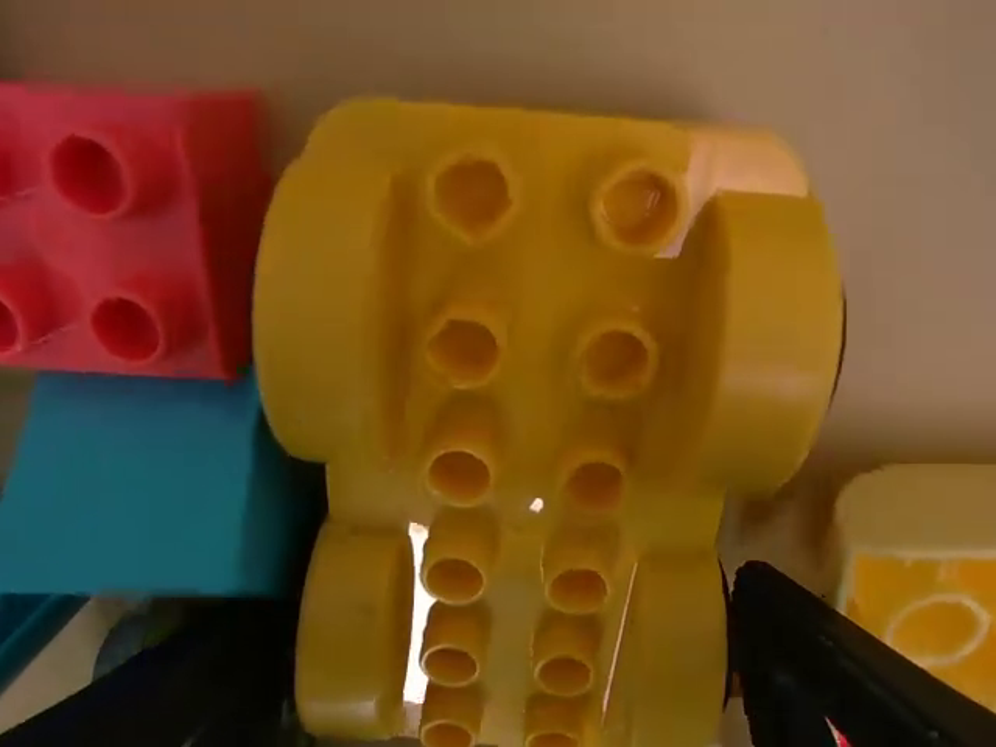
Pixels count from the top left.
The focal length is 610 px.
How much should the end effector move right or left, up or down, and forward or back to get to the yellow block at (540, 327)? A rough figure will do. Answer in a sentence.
I'd say 3 mm right, 49 mm up and 9 mm back.
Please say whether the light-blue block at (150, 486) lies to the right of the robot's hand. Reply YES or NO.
NO.
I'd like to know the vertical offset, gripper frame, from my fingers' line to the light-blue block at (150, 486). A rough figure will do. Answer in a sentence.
Go 30 mm up.
